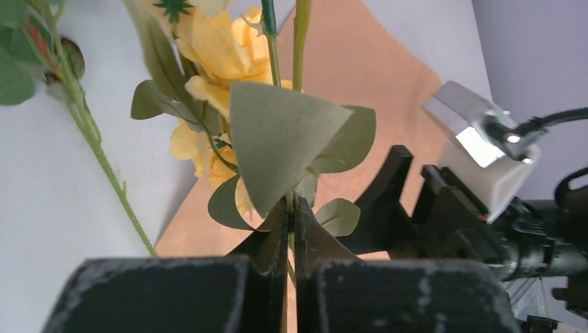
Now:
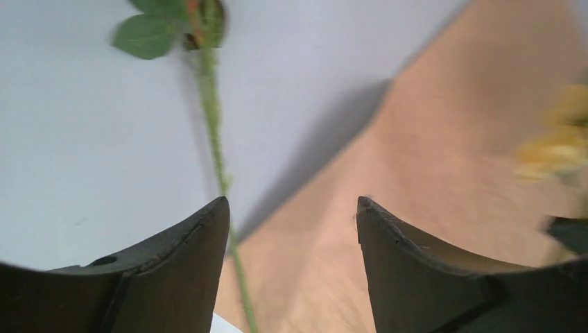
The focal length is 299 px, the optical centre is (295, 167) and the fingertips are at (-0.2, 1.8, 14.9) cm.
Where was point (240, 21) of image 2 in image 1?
[92, 54]
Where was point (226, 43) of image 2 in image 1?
[84, 73]
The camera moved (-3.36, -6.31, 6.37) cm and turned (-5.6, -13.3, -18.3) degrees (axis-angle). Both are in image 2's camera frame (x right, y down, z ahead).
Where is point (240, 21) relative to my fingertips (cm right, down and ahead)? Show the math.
Match in image 1: (92, 54)
Lens distortion: small, but the parallax is too slight for a reliable depth
Depth: about 23.7 cm
Right of the camera = (x - centre x) * depth / focal length = (240 - 295) * 23.7 / 299 = -4.4 cm
Down from the camera = (y - centre y) * depth / focal length = (21 - 167) * 23.7 / 299 = -11.6 cm
Offset = (right, down, depth) - fingertips = (-4.4, -11.6, 23.7) - (-0.2, 1.8, 14.9) = (-4.2, -13.4, 8.8) cm
Would closing now pinch that exact spot? no
